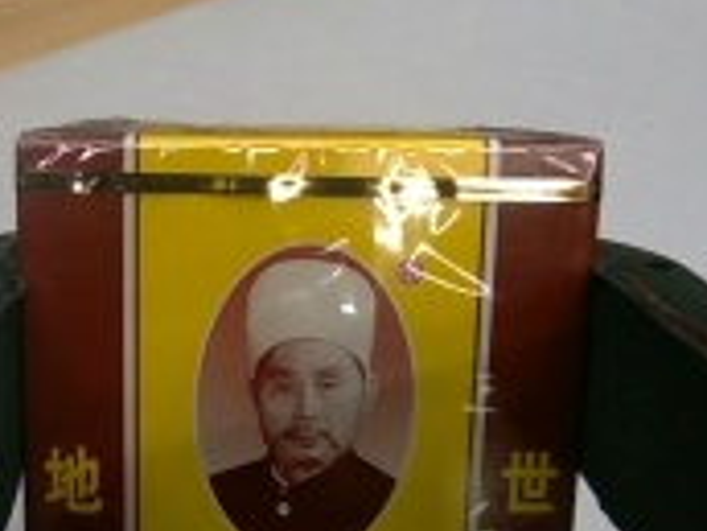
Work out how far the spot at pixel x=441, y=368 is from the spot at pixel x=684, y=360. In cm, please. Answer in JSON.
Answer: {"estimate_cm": 2.2}
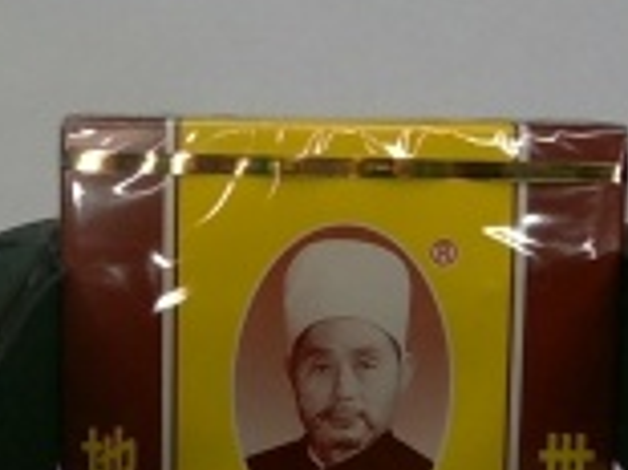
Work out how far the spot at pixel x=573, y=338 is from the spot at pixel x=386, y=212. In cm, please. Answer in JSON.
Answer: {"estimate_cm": 2.3}
